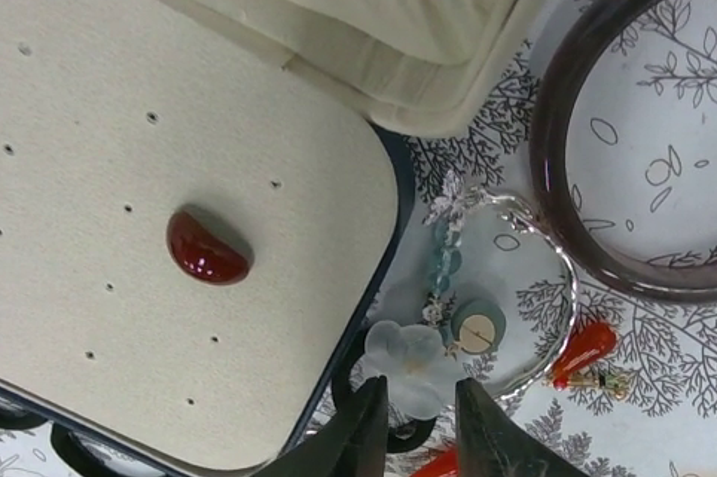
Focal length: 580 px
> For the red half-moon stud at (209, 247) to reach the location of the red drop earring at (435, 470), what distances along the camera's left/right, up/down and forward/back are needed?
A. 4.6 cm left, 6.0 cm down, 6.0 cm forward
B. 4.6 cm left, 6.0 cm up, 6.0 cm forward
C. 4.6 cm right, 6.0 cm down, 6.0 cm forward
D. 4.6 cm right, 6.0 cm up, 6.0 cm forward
C
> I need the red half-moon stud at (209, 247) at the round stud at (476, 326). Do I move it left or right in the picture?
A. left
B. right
B
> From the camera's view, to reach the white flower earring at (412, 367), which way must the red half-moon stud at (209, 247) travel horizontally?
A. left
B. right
B
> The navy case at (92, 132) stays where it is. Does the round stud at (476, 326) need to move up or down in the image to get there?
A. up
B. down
A
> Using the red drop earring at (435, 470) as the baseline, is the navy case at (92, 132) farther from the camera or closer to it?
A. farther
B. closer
B
